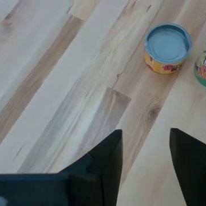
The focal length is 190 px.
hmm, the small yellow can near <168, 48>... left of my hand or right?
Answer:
From what I can see, right.
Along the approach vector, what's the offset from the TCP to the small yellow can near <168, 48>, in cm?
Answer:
Roughly 17.2 centimeters ahead of the tips.
